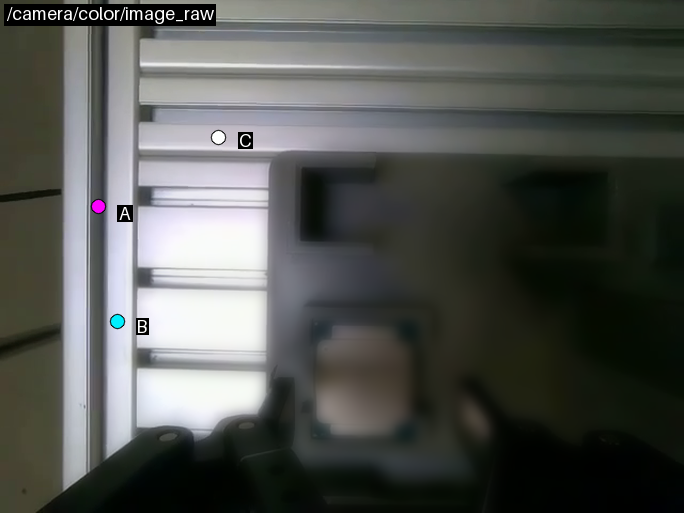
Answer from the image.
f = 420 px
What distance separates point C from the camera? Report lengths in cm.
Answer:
20.2 cm
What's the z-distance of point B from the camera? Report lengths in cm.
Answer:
20.6 cm
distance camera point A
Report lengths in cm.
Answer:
20.6 cm
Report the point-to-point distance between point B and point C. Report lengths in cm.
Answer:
10.3 cm
